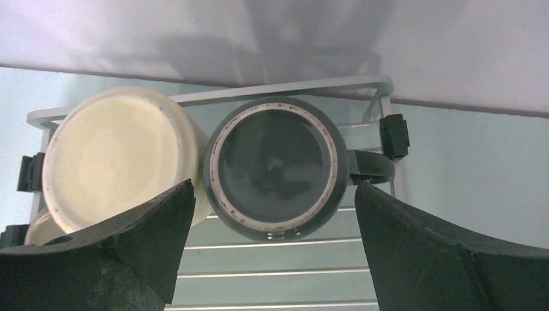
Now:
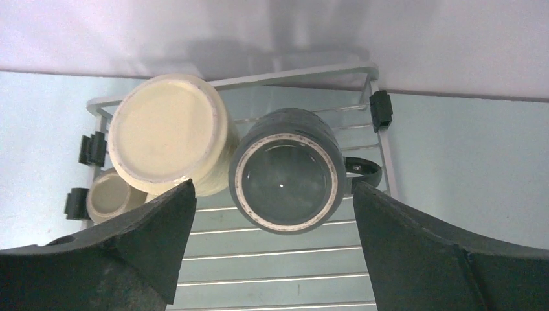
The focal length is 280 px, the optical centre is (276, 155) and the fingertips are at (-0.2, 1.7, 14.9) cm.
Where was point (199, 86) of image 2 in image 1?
[161, 107]
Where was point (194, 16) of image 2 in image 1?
[167, 7]
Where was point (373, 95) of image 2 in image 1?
[384, 118]
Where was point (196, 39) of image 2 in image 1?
[171, 35]
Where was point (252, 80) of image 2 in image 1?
[233, 95]
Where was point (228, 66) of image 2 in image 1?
[210, 67]
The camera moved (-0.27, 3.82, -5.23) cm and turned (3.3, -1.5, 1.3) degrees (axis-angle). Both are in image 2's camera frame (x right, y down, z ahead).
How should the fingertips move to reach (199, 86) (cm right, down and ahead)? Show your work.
In image 1: (161, 107)
Lens distortion: small
Without the rotation = (161, 107) rotated by (-3.3, 1.5, -1.3) degrees = (169, 126)
Shift in y = 126 − 86 = 40 px
Pixels from centre = 126 − 155 = -29 px
Depth = (focal length × move down − pixels from centre × move ahead) ÷ shift = (280 × 3.82 − (-29) × (-5.23)) ÷ 40 = (1069.6 − 151.67) ÷ 40 = 917.93 ÷ 40 = 22.9 cm
Right of the camera = (x − centre x) × depth ÷ focal length = (199 − 276) × 22.9 ÷ 280 = -6.3 cm
Down from the camera = (y − centre y) × depth ÷ focal length = (86 − 155) × 22.9 ÷ 280 = -5.6 cm
From the fingertips = (right, down, depth) − fingertips = (-6.3, -5.6, 22.9) − (-0.2, 1.7, 14.9) = (-6.1, -7.3, 8.0) cm
Between the fingers? no
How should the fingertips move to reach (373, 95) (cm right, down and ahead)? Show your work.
In image 1: (384, 118)
Lens distortion: small
Without the rotation = (384, 118) rotated by (-3.3, 1.5, -1.3) degrees = (391, 131)
Shift in y = 131 − 95 = 36 px
Pixels from centre = 131 − 155 = -24 px
Depth = (focal length × move down − pixels from centre × move ahead) ÷ shift = (280 × 3.82 − (-24) × (-5.23)) ÷ 36 = (1069.6 − 125.52) ÷ 36 = 944.08 ÷ 36 = 26.2 cm
Right of the camera = (x − centre x) × depth ÷ focal length = (373 − 276) × 26.2 ÷ 280 = 9.1 cm
Down from the camera = (y − centre y) × depth ÷ focal length = (95 − 155) × 26.2 ÷ 280 = -5.6 cm
From the fingertips = (right, down, depth) − fingertips = (9.1, -5.6, 26.2) − (-0.2, 1.7, 14.9) = (9.3, -7.3, 11.3) cm
Between the fingers? no
